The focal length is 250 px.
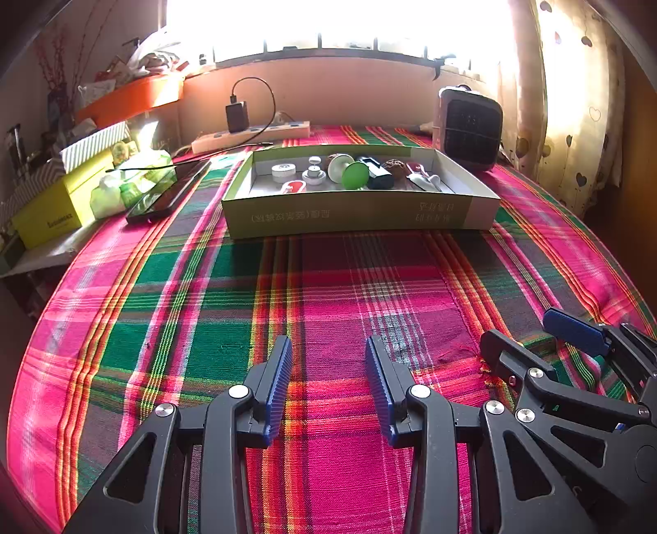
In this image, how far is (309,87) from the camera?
49.8 cm

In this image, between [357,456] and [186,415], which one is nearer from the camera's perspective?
[186,415]

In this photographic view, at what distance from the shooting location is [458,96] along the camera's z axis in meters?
0.265

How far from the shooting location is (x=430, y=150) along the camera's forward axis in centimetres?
28.6

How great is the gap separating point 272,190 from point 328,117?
0.437 m

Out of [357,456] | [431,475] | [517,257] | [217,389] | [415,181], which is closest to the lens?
[431,475]

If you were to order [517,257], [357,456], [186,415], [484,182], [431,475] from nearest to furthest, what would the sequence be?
[431,475]
[186,415]
[357,456]
[517,257]
[484,182]

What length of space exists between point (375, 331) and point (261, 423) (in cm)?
8.4

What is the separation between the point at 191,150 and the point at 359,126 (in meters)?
0.418

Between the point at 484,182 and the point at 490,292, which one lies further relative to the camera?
the point at 484,182

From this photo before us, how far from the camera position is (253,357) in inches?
4.93

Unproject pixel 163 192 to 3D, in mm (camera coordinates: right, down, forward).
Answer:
(-220, -116, 273)

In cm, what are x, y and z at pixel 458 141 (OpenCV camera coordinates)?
(20.0, -21.2, 30.9)

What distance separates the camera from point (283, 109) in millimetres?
530

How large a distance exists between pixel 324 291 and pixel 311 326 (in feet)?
0.090

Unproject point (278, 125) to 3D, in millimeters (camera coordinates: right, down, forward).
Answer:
(-103, -319, 450)

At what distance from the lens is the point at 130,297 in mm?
154

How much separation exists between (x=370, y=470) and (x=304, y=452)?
29 mm

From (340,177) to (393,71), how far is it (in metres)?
0.489

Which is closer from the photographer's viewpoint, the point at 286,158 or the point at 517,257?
the point at 517,257

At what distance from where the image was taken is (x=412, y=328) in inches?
5.36

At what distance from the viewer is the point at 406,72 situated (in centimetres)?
46.3

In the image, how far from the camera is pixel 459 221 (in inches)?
7.83
